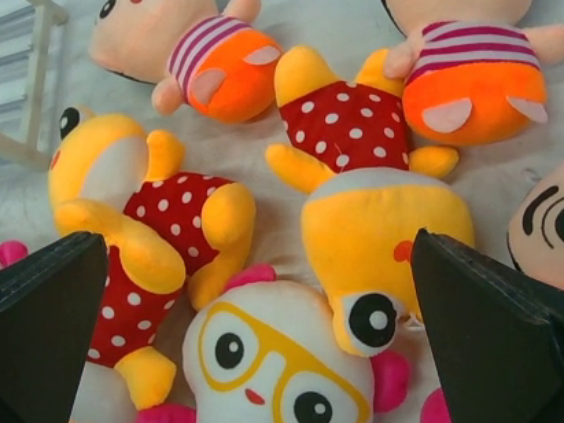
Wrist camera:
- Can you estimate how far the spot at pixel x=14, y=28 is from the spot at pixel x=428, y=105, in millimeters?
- Approximately 487 millimeters
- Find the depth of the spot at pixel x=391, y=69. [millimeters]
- Approximately 351 millimeters
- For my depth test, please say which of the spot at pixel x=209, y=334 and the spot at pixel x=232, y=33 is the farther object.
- The spot at pixel x=232, y=33
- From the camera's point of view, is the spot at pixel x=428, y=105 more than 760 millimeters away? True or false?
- False
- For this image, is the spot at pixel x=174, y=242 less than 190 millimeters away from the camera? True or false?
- False
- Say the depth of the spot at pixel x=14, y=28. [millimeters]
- Approximately 585 millimeters
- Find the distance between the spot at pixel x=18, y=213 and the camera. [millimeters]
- Approximately 513 millimeters
